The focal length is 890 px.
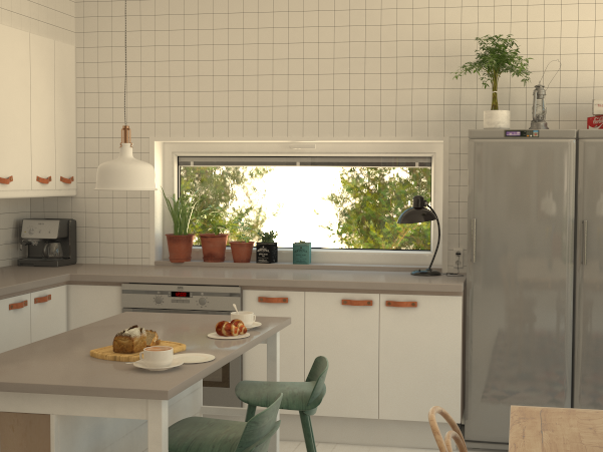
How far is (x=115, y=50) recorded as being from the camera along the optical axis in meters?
5.75

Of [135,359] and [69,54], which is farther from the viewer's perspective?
[69,54]

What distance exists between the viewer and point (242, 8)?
18.1 ft

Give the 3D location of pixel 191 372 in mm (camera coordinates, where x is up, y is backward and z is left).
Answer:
(-471, -2892, 353)

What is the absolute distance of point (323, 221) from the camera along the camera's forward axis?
18.6ft

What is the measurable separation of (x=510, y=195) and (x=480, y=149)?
0.97 ft

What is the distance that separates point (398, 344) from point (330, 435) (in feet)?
2.20

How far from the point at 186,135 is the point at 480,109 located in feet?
6.04

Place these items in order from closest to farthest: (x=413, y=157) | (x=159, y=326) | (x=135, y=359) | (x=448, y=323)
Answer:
(x=135, y=359) → (x=159, y=326) → (x=448, y=323) → (x=413, y=157)

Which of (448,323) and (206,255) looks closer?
(448,323)

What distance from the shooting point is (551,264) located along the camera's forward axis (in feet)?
15.3

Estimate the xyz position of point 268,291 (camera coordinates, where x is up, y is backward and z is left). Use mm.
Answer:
(-364, -4999, 183)

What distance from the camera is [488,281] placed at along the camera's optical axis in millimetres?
4737

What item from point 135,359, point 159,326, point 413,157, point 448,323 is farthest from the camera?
point 413,157

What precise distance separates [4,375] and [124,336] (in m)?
0.42

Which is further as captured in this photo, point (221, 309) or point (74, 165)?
point (74, 165)

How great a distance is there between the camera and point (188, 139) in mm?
5657

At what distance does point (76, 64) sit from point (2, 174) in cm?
110

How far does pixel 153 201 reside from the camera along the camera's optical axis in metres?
5.74

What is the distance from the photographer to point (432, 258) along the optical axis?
5197mm

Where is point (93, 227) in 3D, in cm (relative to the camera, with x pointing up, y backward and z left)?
(-1, -585, 133)

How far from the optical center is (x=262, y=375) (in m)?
5.03

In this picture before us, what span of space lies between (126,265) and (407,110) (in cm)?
204
